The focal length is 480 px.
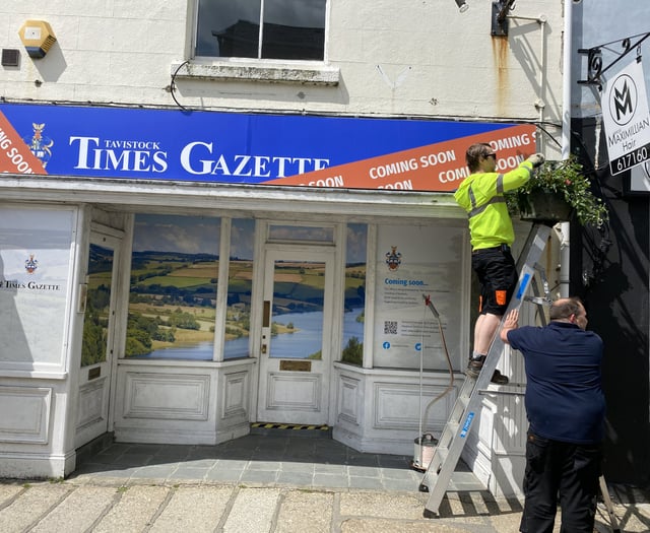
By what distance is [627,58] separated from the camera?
480 cm

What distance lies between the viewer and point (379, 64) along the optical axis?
4.85m

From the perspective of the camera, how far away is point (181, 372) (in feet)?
18.8

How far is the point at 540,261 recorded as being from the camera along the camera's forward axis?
15.8 ft

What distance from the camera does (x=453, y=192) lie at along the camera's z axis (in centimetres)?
462

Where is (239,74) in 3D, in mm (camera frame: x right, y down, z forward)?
(-851, -1903, 4809)

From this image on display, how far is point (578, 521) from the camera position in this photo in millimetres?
3211

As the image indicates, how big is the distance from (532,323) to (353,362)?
2157 millimetres

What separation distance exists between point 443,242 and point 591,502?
3.21m

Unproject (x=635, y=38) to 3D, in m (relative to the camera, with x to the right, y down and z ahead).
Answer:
(3.04, -2.24, 4.76)

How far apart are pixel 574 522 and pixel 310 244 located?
4.11 m

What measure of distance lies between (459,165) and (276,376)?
11.2 feet

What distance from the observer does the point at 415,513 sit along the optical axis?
412 centimetres

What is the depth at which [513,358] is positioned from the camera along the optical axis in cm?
468

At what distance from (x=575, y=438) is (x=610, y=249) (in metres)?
2.29

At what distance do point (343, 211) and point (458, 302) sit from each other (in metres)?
2.02

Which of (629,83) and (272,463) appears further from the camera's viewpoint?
(272,463)

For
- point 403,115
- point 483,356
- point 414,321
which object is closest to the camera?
point 483,356

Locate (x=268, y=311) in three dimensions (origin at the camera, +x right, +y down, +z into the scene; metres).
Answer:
(-0.73, 0.58, 6.30)

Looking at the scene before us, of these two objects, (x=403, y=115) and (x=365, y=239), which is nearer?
(x=403, y=115)

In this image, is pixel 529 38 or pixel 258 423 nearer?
pixel 529 38

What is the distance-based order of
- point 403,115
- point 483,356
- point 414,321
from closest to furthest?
point 483,356 < point 403,115 < point 414,321

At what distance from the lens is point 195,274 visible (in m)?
5.92
